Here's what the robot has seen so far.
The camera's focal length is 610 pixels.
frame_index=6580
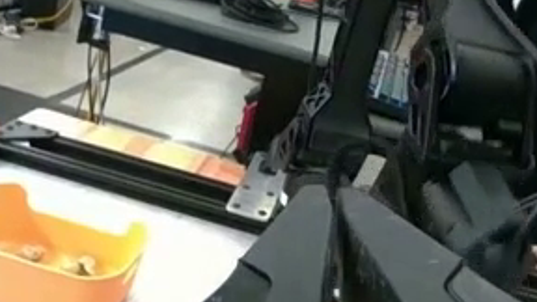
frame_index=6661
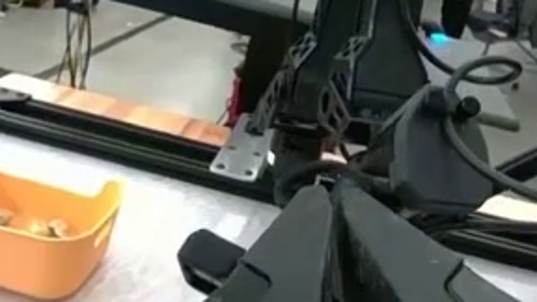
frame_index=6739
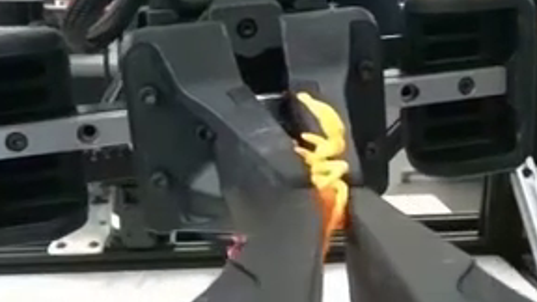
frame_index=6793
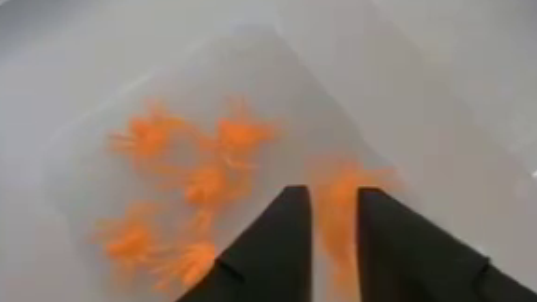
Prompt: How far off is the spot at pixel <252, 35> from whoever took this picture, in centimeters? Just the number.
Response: 24.5

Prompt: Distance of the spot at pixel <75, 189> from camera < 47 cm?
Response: yes

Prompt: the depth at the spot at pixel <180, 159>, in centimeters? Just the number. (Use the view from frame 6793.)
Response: 22.8

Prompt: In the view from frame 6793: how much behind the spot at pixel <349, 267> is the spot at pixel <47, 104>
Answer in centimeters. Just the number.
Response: 3.5

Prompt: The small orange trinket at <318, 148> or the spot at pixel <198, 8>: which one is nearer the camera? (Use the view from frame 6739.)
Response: small orange trinket at <318, 148>

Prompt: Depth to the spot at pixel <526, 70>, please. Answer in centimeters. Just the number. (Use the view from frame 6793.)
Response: 22.7

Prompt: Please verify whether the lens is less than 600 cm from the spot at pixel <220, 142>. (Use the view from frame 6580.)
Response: yes

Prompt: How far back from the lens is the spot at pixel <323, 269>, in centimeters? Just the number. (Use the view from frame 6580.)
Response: 7.4

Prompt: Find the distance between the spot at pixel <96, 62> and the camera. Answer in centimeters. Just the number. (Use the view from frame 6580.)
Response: 121.4

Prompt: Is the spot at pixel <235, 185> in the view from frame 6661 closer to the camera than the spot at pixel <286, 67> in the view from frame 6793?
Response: no

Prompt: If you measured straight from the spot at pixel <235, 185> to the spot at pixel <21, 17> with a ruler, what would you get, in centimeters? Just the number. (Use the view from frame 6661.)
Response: 368.3

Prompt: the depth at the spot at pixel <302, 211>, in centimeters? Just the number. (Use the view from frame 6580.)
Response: 9.4

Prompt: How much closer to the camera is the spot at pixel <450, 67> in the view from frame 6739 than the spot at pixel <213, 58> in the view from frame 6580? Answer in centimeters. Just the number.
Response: 79.3

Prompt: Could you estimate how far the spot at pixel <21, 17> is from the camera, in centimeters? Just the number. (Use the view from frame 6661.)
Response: 385.5

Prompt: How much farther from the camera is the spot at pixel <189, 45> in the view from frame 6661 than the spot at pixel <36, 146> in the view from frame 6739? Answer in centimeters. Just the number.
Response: 372.9

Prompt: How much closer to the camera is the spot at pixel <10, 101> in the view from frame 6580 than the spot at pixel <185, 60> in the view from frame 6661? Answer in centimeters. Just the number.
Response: 66.4

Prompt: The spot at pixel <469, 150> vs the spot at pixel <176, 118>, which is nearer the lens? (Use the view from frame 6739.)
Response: spot at pixel <176, 118>

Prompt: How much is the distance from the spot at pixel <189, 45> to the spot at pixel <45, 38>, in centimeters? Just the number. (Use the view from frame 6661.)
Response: 87.5

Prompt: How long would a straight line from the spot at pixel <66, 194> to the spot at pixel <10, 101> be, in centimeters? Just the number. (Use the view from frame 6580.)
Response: 252.7

